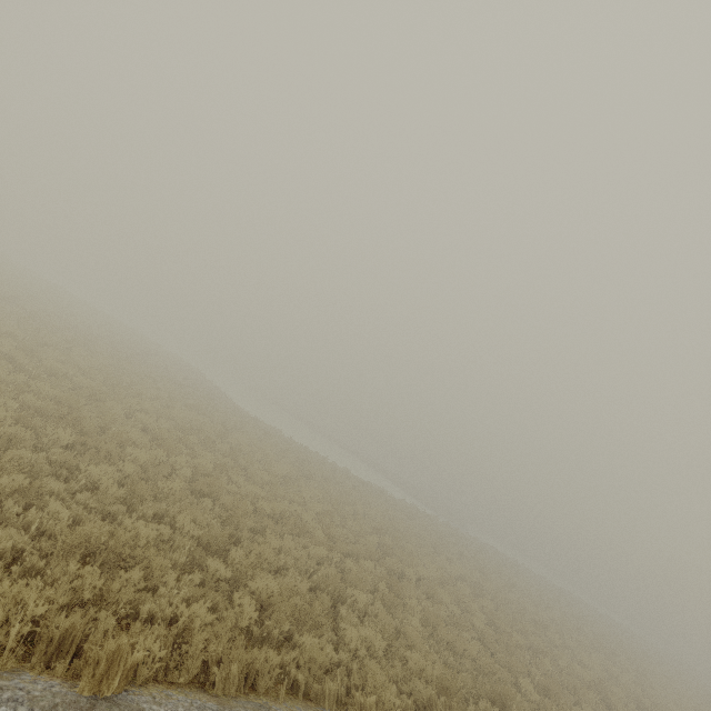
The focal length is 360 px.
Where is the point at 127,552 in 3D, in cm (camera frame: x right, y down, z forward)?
(-370, 320, 577)

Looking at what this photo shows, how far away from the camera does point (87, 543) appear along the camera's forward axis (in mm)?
5477

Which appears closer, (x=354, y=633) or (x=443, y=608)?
(x=354, y=633)

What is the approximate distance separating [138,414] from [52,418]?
12.2ft

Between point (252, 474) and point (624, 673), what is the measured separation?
819 inches

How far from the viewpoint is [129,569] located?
588cm

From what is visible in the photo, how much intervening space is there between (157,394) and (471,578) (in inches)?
747

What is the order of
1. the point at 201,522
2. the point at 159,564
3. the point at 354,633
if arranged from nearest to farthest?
1. the point at 159,564
2. the point at 354,633
3. the point at 201,522

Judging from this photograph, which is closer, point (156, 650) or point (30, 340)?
point (156, 650)

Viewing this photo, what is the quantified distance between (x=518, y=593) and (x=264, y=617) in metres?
23.9

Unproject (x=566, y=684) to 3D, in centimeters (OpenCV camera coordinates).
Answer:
(714, 1118, 1206)

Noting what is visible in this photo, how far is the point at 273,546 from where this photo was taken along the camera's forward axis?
9.08 m

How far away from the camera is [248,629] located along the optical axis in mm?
6273

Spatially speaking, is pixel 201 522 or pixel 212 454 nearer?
pixel 201 522

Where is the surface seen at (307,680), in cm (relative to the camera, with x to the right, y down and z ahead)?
(-79, 529, 579)

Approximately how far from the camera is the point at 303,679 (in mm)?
5719

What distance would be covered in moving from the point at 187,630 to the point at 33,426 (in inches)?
249

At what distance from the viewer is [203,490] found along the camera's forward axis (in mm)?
10000

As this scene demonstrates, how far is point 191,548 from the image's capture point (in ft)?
23.6

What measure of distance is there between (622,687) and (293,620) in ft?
58.3

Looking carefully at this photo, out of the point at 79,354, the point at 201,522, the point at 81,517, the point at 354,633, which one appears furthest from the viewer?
the point at 79,354

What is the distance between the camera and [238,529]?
30.5ft

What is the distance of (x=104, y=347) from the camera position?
22266mm
